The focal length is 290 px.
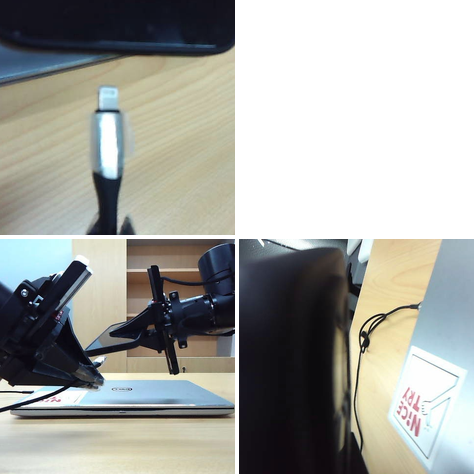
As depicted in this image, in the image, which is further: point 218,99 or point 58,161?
point 218,99

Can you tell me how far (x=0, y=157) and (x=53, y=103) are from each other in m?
0.042

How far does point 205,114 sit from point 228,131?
3.1cm

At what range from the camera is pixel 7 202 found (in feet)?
0.487

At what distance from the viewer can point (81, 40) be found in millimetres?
67

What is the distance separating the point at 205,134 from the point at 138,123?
0.235ft

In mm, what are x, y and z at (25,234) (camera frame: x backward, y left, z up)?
(-149, 45, -57)

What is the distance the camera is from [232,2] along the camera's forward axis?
83 mm

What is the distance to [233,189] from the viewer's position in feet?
0.804

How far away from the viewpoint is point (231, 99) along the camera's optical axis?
278 millimetres

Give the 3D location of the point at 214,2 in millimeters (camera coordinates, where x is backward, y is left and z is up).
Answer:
(-82, -28, 33)

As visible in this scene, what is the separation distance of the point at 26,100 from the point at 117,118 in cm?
9.7

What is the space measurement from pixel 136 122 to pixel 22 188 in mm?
86

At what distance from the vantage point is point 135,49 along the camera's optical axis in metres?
0.074

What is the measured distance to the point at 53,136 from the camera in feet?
0.557

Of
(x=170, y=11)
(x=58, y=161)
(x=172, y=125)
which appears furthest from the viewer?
(x=172, y=125)

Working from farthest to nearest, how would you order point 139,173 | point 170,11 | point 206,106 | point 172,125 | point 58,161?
point 206,106 > point 172,125 > point 139,173 > point 58,161 > point 170,11

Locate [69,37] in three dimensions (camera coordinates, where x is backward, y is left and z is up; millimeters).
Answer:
(-66, 11, 18)

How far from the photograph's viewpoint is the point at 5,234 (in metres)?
0.144

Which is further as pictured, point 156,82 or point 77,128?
point 156,82

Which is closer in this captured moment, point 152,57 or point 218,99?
point 152,57

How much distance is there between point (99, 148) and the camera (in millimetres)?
82

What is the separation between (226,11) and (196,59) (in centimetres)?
18.6
